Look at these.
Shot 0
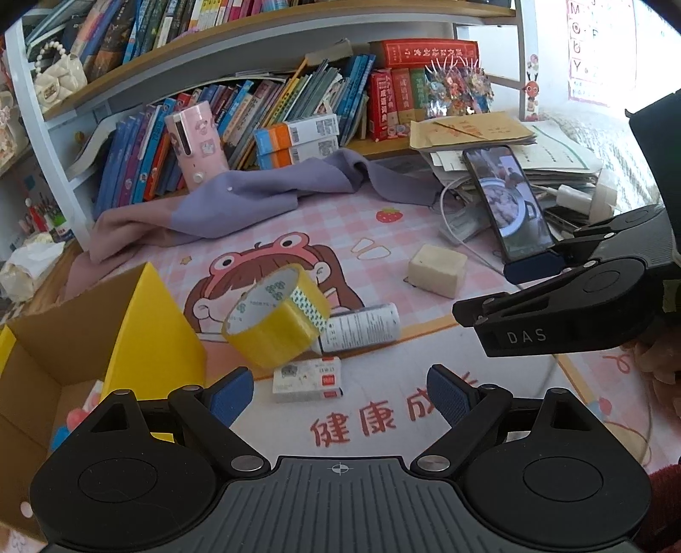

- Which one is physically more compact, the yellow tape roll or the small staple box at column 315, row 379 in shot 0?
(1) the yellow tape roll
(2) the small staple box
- 2
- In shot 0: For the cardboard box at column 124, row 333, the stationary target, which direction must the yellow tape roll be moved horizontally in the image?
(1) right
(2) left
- 2
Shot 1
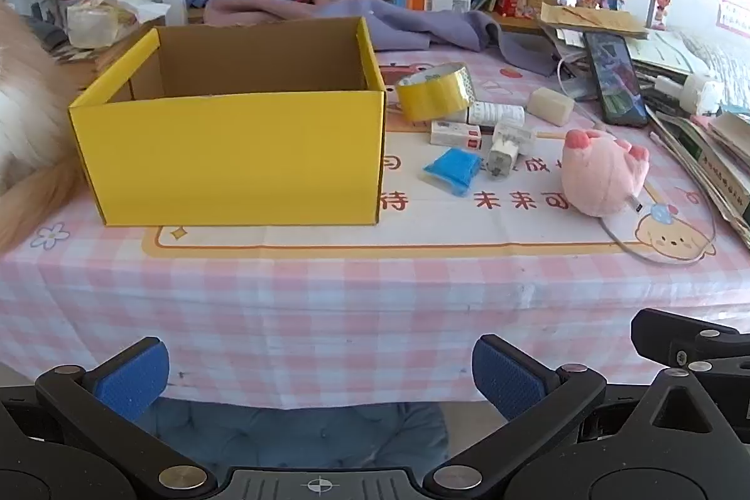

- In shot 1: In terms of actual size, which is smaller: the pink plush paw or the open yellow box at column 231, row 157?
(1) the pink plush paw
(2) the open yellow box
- 1
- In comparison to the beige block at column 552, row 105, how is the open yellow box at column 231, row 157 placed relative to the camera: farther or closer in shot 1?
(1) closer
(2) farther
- 1
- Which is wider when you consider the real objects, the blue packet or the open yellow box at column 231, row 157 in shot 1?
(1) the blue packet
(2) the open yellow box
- 2
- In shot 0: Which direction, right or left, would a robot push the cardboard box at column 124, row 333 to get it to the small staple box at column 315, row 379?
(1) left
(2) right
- 2
